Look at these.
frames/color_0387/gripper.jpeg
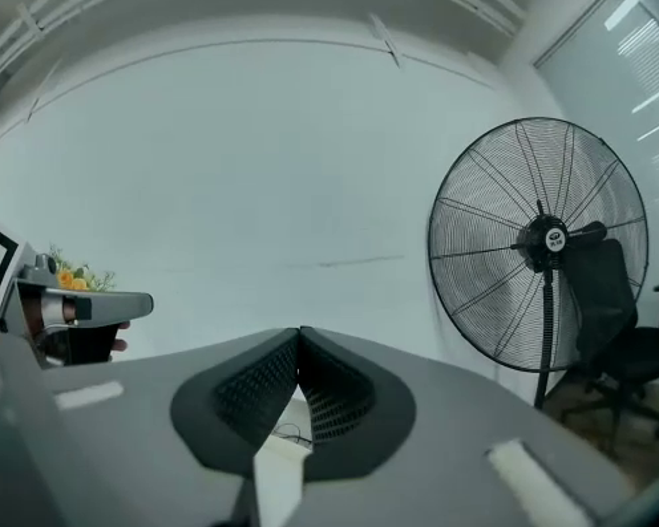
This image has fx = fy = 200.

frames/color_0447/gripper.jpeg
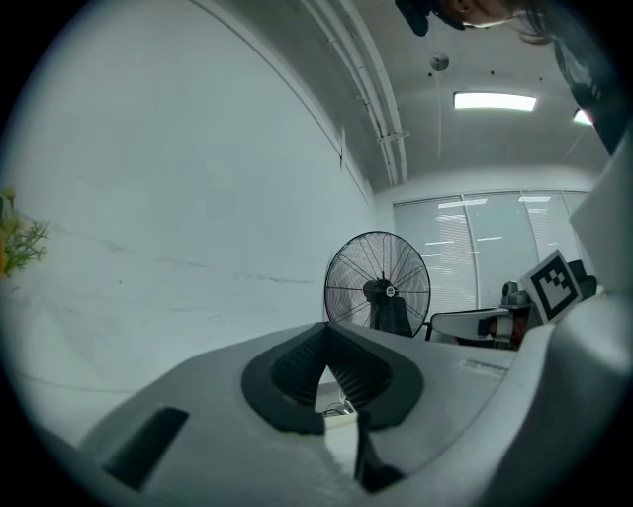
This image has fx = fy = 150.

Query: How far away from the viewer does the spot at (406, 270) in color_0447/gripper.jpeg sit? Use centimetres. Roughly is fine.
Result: roughly 93 cm
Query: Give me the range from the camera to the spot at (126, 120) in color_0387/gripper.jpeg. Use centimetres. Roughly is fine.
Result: roughly 44 cm
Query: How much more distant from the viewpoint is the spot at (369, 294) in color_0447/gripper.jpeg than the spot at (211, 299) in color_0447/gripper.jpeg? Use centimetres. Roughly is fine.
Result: roughly 57 cm
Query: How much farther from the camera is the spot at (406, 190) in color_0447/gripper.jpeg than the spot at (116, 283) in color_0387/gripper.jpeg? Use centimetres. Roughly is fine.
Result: 164 cm
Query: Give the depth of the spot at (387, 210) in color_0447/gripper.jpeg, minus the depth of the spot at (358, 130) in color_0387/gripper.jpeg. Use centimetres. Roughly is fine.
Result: 154 cm
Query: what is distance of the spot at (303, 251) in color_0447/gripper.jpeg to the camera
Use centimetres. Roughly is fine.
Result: roughly 67 cm
